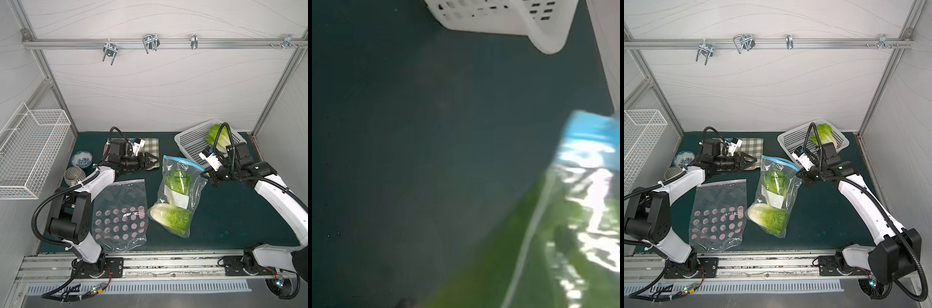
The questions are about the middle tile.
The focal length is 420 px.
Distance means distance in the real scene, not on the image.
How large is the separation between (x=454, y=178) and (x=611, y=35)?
483mm

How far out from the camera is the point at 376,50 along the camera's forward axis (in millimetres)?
307

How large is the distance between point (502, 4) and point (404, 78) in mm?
91

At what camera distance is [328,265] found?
27.4 centimetres

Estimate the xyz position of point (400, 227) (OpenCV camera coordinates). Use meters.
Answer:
(-0.041, 0.045, 0.316)

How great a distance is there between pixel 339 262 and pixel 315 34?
0.128 m

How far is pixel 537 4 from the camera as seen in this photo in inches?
13.81

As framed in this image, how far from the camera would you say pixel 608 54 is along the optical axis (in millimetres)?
716

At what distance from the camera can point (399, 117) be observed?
320 millimetres

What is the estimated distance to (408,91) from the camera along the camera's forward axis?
0.328 meters

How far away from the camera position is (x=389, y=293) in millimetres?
305

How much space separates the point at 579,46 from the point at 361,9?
14.93 inches

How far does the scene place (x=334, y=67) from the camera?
0.282 meters

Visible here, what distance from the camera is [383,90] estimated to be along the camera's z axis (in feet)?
1.017

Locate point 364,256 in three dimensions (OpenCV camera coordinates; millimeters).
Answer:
(-59, 57, 293)

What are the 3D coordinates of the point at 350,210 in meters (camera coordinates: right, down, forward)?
(-0.068, 0.029, 0.285)
